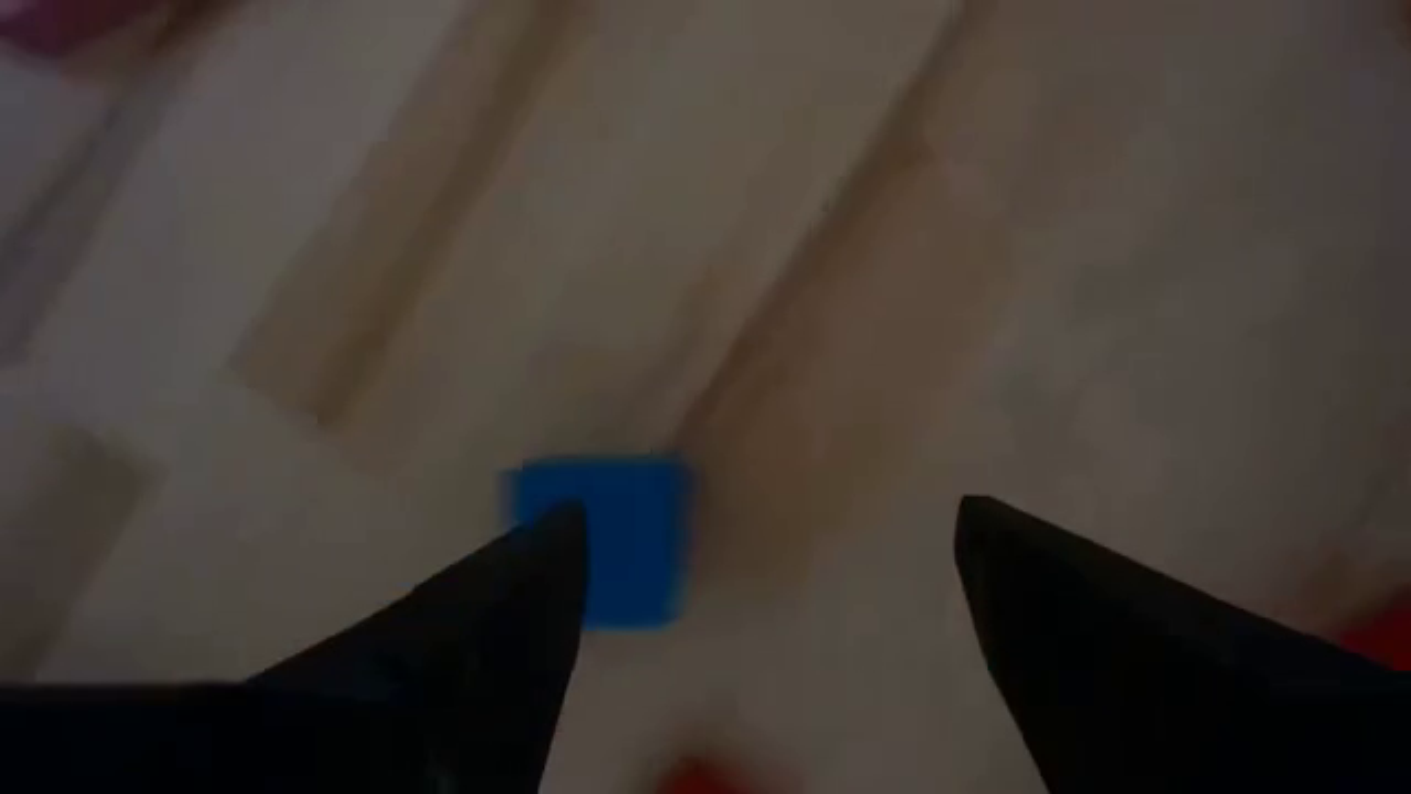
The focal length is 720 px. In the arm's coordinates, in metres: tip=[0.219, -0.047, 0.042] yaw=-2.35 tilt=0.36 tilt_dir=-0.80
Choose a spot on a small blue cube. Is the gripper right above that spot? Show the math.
Small blue cube: at (629, 488)
Where the gripper would land: (754, 491)
Offset right in the image ~ -0.025 m
Offset up in the image ~ 0.004 m
Image right, in the arm's axes = (cos(yaw), sin(yaw)) = (cos(-2.35), sin(-2.35)) = (-0.703, -0.711)
Image up, in the arm's axes = (-sin(yaw), cos(yaw)) = (0.711, -0.703)
Move = offset right * image right + offset up * image up = -0.025 * (-0.703, -0.711) + 0.004 * (0.711, -0.703) = (0.020, 0.015) m
Target = tip + move = (0.219, -0.047) + (0.020, 0.015) = (0.239, -0.032) m
Distance to move = sqrt(0.020**2 + 0.015**2) = 0.025 m
Lined up (within 0.02 m)? 0.025 >= 0.02, so no
